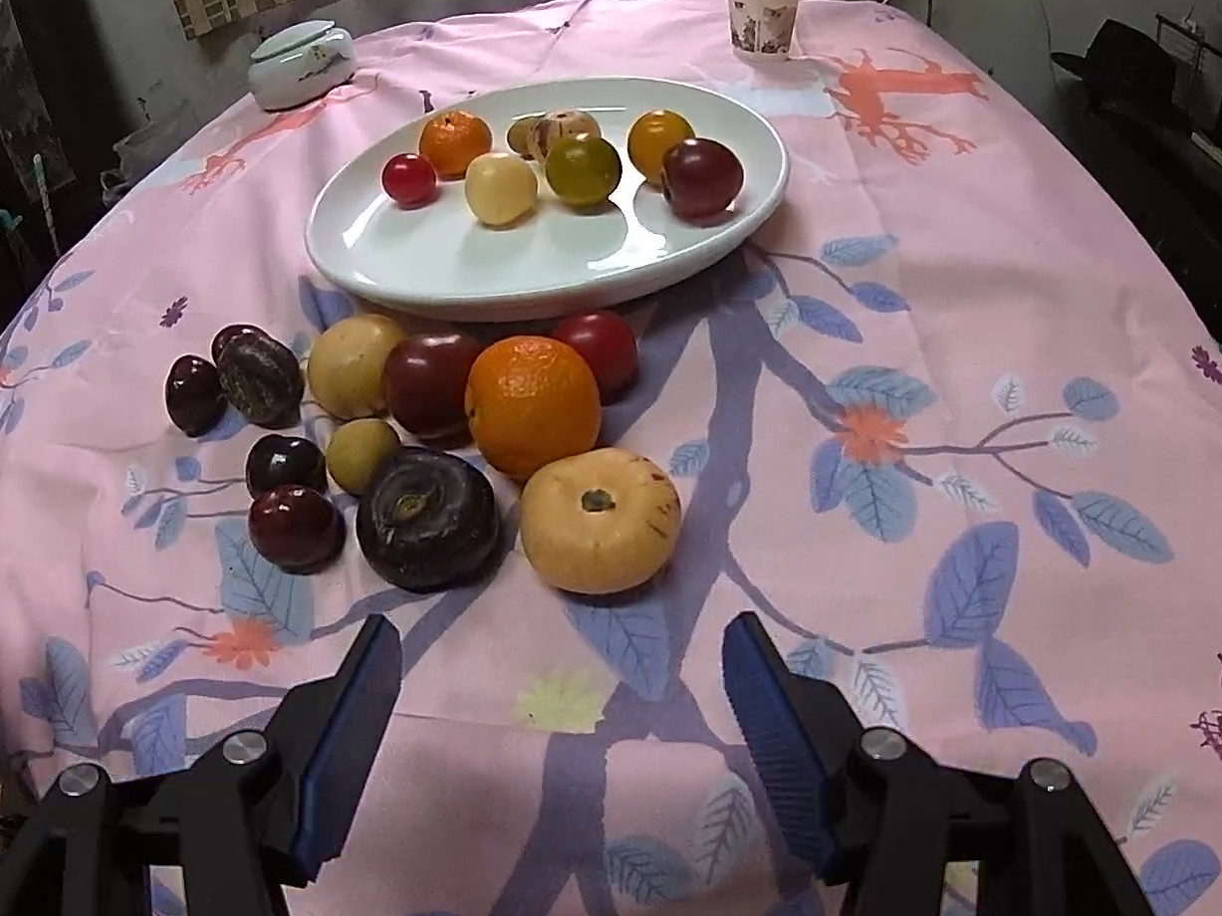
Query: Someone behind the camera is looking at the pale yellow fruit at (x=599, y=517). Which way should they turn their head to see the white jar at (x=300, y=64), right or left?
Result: Left.
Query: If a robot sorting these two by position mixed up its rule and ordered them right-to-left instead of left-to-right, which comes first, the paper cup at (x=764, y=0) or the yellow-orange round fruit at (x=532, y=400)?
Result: The paper cup.
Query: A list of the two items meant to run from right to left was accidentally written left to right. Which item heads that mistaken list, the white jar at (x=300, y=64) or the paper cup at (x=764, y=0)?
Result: The white jar.
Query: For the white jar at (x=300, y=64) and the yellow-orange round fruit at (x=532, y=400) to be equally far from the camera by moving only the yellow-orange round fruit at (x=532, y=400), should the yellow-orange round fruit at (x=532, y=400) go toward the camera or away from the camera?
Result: Away from the camera.
